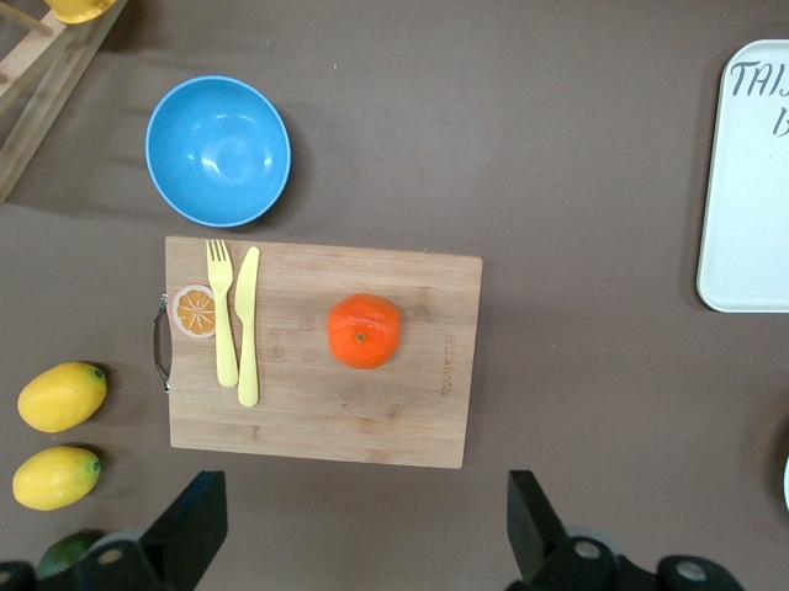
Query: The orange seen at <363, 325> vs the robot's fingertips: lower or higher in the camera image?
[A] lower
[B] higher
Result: [B] higher
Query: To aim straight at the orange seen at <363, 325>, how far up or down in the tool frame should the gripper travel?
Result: up by 1.5 cm
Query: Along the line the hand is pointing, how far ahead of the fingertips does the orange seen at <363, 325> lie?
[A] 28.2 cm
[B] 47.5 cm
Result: [A] 28.2 cm
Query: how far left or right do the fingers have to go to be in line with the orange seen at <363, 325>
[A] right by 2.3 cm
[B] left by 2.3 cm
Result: [B] left by 2.3 cm
